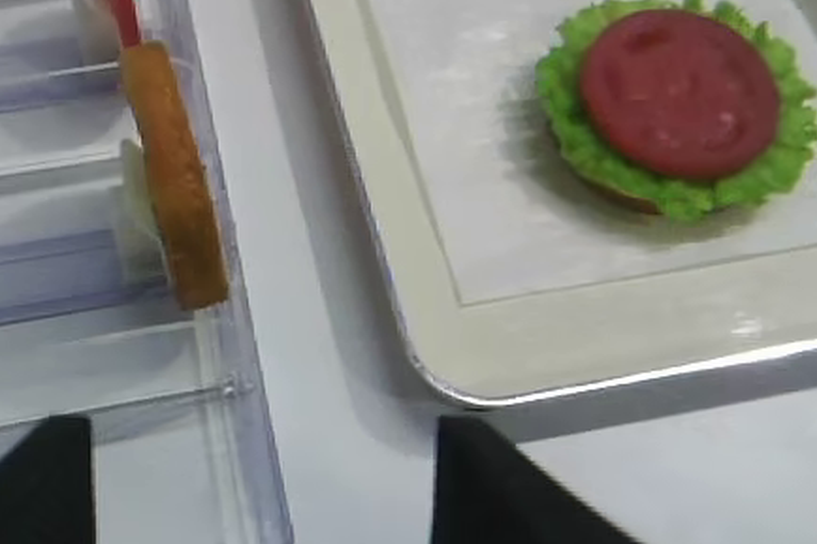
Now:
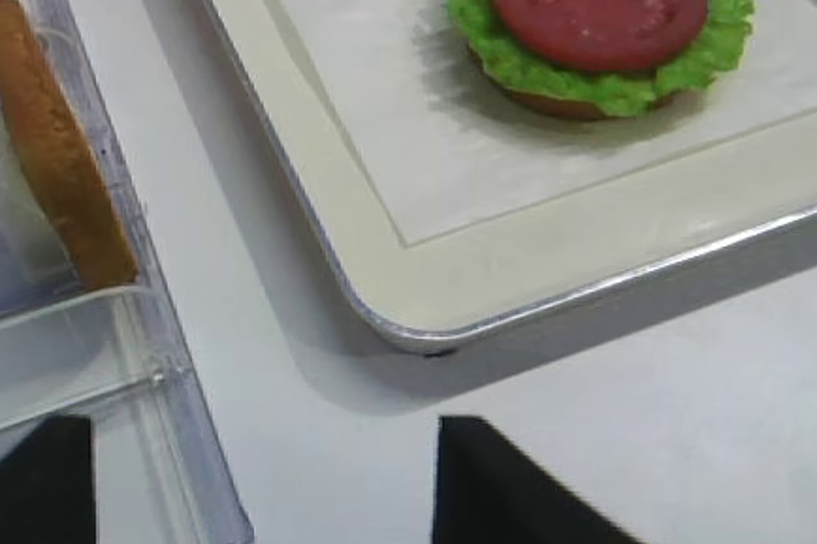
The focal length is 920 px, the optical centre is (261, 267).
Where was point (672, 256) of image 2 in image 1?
[700, 358]
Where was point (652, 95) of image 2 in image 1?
[709, 204]
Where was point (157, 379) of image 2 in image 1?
[227, 390]
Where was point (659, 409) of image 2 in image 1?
[662, 494]
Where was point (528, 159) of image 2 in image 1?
[586, 241]
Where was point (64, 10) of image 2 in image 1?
[183, 20]
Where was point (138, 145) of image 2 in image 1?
[235, 166]
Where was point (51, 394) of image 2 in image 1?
[133, 388]
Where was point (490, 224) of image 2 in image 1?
[542, 298]
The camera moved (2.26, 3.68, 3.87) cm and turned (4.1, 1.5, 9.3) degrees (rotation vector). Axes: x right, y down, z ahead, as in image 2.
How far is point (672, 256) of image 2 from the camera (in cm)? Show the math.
In image 1: (700, 358)
Lens distortion: small
With the camera's turn undone = (700, 358) rotated by (-4.1, -1.5, -9.3) degrees = (688, 353)
Disparity in y = 353 - 256 = 97 px
Pixels from centre = 353 - 267 = 86 px
Depth = (focal length * move down - pixels from centre * move ahead) / disparity = (920 * 3.68 - 86 * 3.87) / 97 = (3385.6 - 332.82) / 97 = 3052.78 / 97 = 31.5 cm
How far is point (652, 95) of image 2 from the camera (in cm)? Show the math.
In image 1: (709, 204)
Lens distortion: small
With the camera's turn undone = (709, 204) rotated by (-4.1, -1.5, -9.3) degrees = (667, 202)
Disparity in y = 202 - 95 = 107 px
Pixels from centre = 202 - 267 = -65 px
Depth = (focal length * move down - pixels from centre * move ahead) / disparity = (920 * 3.68 - (-65) * 3.87) / 107 = (3385.6 - (-251.55)) / 107 = 3637.15 / 107 = 34.0 cm
